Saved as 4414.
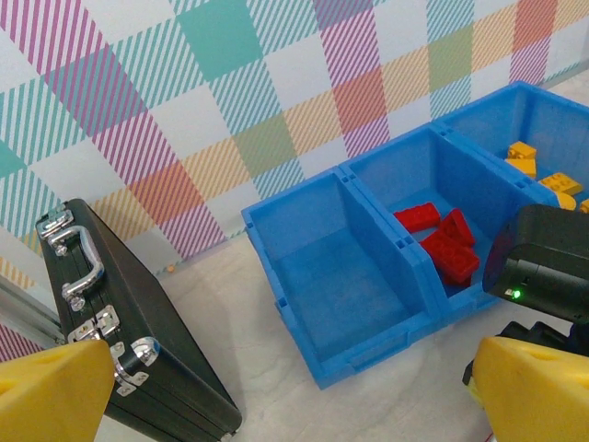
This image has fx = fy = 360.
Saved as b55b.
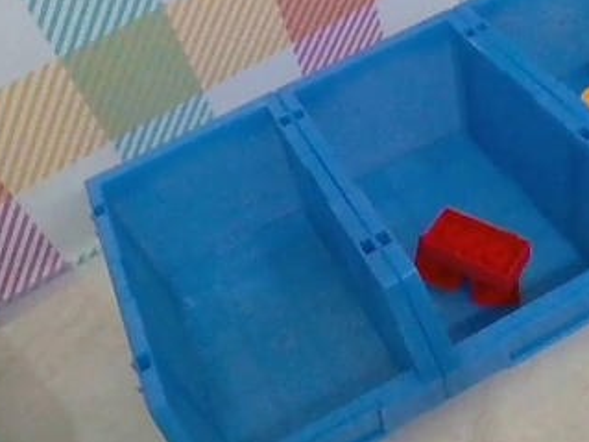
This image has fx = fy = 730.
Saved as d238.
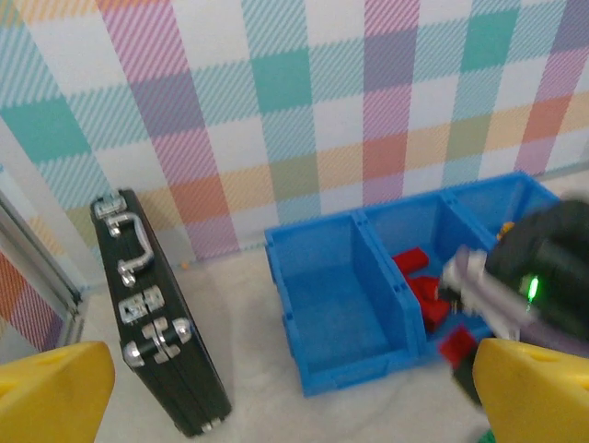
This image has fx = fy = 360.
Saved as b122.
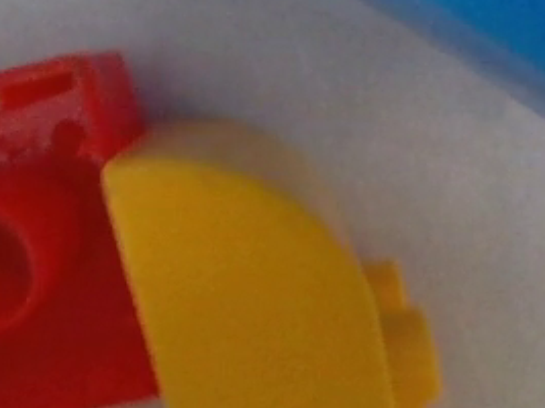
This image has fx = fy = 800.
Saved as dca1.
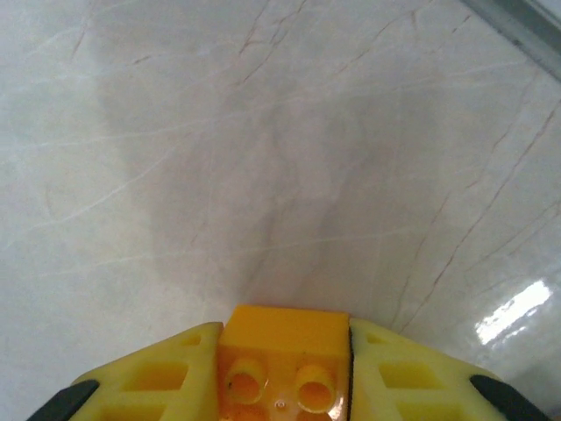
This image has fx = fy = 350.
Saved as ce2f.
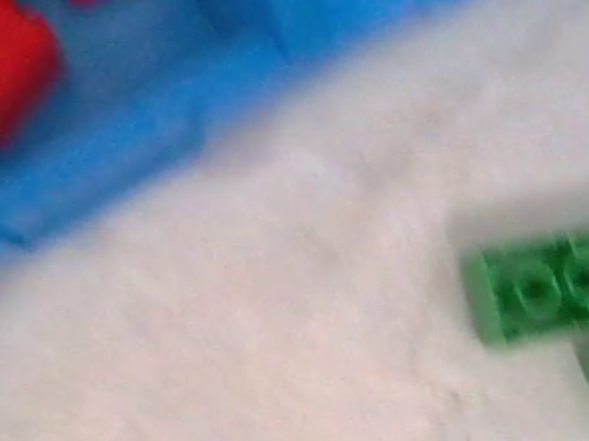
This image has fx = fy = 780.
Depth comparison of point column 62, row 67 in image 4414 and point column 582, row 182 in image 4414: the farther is point column 582, row 182 in image 4414.
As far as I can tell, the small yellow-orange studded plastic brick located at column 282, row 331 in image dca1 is 3 in from the camera.
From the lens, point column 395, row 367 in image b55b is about 19 in away.
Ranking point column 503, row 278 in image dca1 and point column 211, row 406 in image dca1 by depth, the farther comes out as point column 503, row 278 in image dca1.
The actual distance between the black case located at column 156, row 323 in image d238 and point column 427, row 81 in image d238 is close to 22 in.
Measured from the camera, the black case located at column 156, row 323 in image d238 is 13 in away.
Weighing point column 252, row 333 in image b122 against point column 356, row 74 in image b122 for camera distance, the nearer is point column 252, row 333 in image b122.
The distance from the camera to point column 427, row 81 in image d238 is 24 in.
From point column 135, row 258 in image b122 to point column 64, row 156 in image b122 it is 1 in.
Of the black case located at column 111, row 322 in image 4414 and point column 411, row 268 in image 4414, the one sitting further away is point column 411, row 268 in image 4414.
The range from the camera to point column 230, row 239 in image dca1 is 4 in.
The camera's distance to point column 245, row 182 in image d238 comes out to 25 in.
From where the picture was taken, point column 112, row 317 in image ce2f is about 10 in away.
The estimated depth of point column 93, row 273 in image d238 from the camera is 27 in.
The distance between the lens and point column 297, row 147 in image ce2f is 11 in.
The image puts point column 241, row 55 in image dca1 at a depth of 3 in.
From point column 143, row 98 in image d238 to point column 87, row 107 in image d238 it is 3 in.
